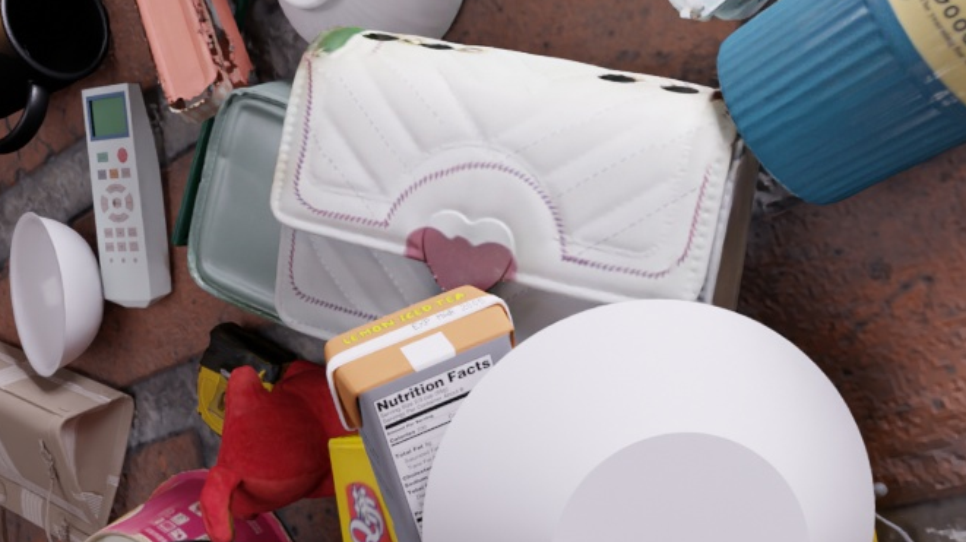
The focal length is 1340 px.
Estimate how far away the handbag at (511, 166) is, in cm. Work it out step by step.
Edges: (271, 184), (754, 184)
Actual size parallel to the image plane: about 21.1 cm
Size in pixels = 754 - 271 = 483 px
Depth = focal length * actual size / size in pixels = 1340 * 21.1 / 483 = 58.5 cm
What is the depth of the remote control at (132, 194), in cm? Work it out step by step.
Edges: (115, 84), (140, 307)
Actual size parallel to the image plane: about 14.5 cm
Size in pixels = sqrt((140 - 115)^2 + (307 - 84)^2) = 224 px
Depth = focal length * actual size / size in pixels = 1340 * 14.5 / 224 = 86.7 cm
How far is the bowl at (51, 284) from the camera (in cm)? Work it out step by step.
Edges: (29, 211), (54, 374)
Actual size parallel to the image plane: about 11.1 cm
Size in pixels = sqrt((54 - 29)^2 + (374 - 211)^2) = 165 px
Depth = focal length * actual size / size in pixels = 1340 * 11.1 / 165 = 90.1 cm
